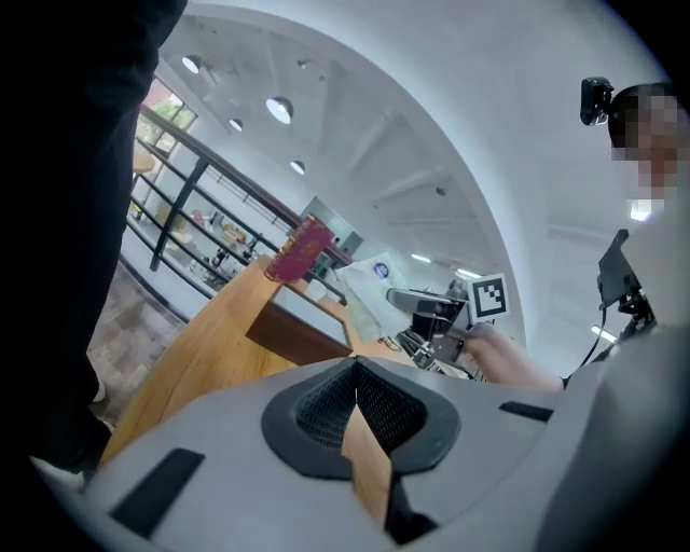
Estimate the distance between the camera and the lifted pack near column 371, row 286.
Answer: Approx. 258 millimetres
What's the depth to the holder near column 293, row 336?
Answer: Approx. 294 millimetres
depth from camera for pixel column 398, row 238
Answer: Approx. 6394 millimetres
